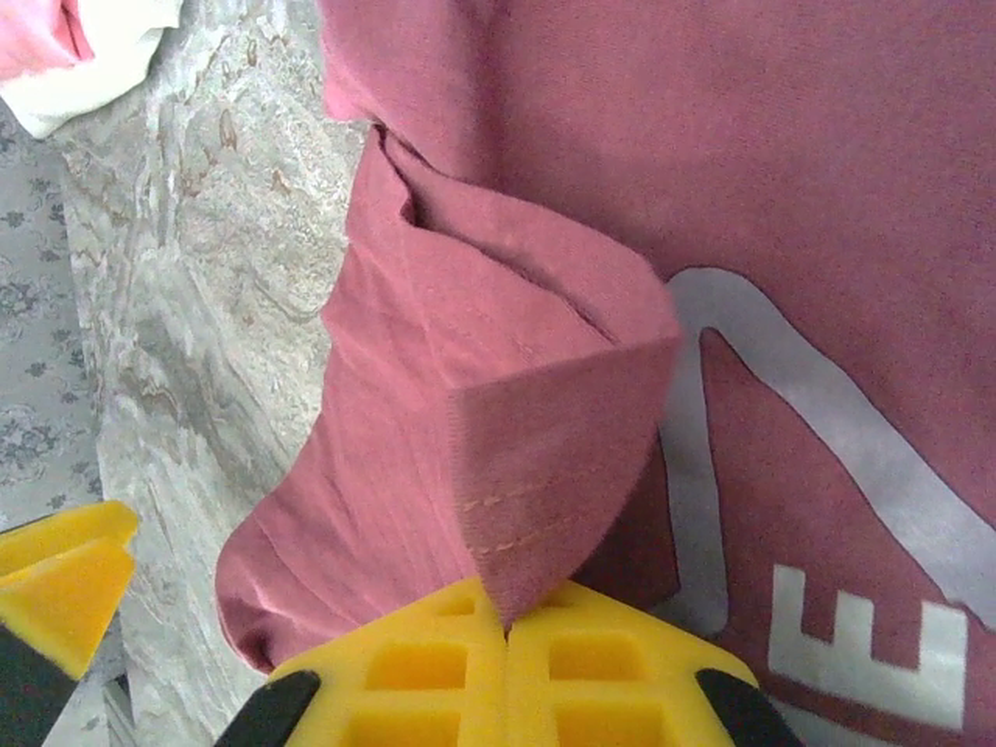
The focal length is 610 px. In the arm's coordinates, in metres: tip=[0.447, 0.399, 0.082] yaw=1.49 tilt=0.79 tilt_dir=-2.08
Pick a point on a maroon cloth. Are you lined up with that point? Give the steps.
Maroon cloth: at (780, 159)
Where the gripper would land if it went straight down: (672, 506)
Error right in the picture: about 0.019 m
Error up in the picture: about 0.070 m
Picture right, in the arm's axes = (cos(yaw), sin(yaw)) = (cos(1.49), sin(1.49)) = (0.081, 0.997)
Picture up, in the arm's axes = (-sin(yaw), cos(yaw)) = (-0.997, 0.081)
Move = error right * picture right + error up * picture up = 0.019 * (0.081, 0.997) + 0.070 * (-0.997, 0.081) = (-0.068, 0.025) m
Goal = tip + move = (0.447, 0.399) + (-0.068, 0.025) = (0.379, 0.424) m
Length of the move = sqrt((-0.068)^2 + 0.025^2) = 0.072 m
Lined up (within 0.02 m)? 0.072 >= 0.02, so no
